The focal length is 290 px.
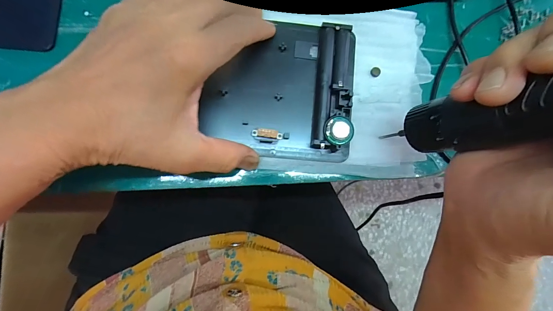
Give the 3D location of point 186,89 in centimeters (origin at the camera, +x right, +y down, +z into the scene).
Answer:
(-5.4, -4.0, 17.4)

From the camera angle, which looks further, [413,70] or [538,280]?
[538,280]

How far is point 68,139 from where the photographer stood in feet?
0.51

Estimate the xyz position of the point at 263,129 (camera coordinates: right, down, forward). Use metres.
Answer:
(-0.010, -0.020, 0.226)

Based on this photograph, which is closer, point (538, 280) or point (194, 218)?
point (194, 218)

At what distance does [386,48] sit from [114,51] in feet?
0.68

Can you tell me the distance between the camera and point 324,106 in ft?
0.75

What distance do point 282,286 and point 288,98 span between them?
185 millimetres

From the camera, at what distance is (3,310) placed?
1.408ft

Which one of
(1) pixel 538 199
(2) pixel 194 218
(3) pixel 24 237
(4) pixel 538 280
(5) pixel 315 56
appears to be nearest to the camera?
(1) pixel 538 199

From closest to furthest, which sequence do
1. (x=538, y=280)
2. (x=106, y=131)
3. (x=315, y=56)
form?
(x=106, y=131) → (x=315, y=56) → (x=538, y=280)

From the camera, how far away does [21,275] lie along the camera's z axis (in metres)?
0.45

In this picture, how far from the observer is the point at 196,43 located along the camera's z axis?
169 mm

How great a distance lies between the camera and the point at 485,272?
0.542 ft

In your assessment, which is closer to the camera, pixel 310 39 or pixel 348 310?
pixel 310 39

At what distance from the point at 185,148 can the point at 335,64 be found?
0.440 ft

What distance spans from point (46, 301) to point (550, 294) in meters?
1.45

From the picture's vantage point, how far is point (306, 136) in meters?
0.23

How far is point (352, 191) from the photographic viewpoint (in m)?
0.99

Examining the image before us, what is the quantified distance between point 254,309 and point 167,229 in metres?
0.20

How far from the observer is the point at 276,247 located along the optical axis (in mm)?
359

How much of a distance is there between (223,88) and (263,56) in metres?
0.04

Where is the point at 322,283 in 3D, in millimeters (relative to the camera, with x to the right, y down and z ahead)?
(49, 138, 313)
